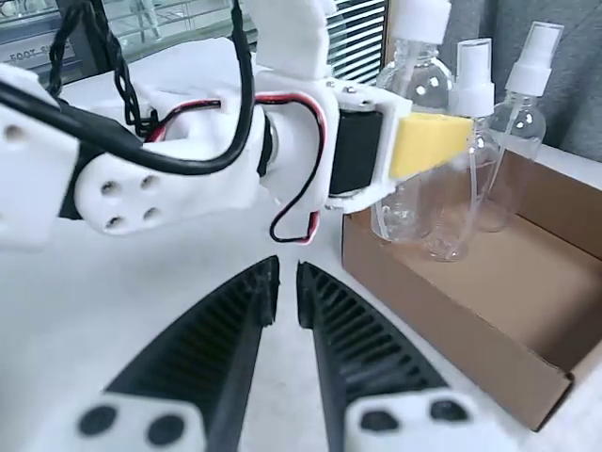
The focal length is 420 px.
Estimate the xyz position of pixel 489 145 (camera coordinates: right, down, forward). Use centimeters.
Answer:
(10.8, -4.9, 25.8)

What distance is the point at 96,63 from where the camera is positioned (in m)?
0.601

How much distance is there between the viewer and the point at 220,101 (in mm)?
146

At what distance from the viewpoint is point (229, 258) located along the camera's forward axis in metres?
0.344

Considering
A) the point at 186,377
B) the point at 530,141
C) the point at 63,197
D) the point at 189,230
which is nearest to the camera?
the point at 186,377

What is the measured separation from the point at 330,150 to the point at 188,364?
92mm

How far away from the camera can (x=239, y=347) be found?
9.8 centimetres

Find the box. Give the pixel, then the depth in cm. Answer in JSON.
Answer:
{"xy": [527, 292], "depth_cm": 29.6}

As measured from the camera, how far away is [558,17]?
0.349 meters

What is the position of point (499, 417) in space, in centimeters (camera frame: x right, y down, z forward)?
(9.9, 10.1, 22.4)

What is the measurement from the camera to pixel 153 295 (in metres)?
0.315

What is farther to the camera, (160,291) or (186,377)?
(160,291)

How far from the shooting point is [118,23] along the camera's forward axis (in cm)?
63.3

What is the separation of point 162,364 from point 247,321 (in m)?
0.025

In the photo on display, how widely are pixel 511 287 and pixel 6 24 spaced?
22.94 inches

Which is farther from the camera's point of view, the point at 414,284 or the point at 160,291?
the point at 160,291

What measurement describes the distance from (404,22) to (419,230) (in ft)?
0.376

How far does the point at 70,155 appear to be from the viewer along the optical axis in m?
0.101
